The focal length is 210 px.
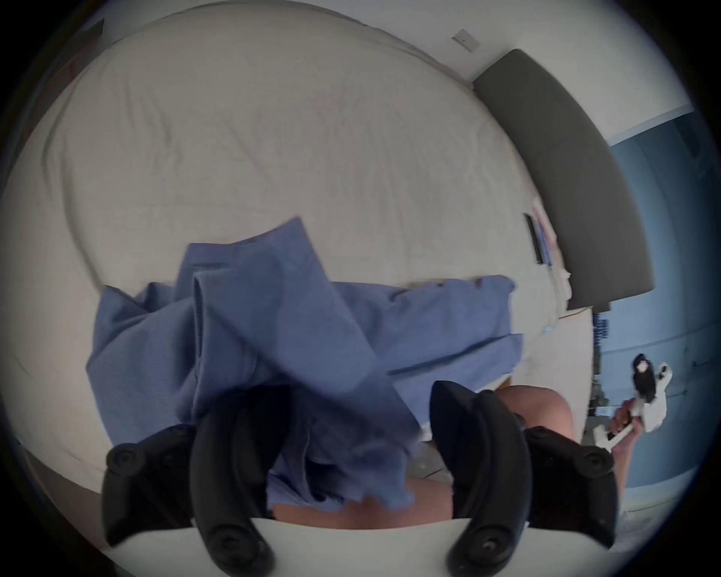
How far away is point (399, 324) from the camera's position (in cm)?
18.2

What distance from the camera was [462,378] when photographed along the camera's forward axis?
21.0cm

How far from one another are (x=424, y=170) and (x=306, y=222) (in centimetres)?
20.4

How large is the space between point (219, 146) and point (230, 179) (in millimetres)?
46

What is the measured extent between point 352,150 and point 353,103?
0.376 feet

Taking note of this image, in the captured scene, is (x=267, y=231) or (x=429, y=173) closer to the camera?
(x=267, y=231)

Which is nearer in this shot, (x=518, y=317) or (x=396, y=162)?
(x=396, y=162)

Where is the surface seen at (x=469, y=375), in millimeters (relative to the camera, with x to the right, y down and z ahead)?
(128, 101, 217)

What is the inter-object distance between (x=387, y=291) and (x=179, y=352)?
0.168 m

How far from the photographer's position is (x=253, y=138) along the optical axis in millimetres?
158

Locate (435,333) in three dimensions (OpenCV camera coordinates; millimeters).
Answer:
(75, 45, 203)

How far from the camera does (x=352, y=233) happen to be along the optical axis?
0.190 meters

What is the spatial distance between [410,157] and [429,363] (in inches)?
10.45

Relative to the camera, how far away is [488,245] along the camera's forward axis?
314mm

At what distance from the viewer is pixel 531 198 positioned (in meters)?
0.616

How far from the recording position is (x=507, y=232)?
0.374 m

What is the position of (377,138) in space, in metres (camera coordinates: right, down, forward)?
(0.022, -0.198, 0.236)

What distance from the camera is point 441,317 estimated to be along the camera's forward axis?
0.211 meters

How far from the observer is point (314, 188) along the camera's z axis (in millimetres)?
180

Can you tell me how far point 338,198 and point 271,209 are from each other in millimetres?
64

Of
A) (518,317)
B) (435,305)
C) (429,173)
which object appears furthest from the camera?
(518,317)

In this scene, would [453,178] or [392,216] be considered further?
[453,178]

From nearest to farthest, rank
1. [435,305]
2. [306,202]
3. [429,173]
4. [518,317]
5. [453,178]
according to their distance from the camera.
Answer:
[306,202], [435,305], [429,173], [453,178], [518,317]
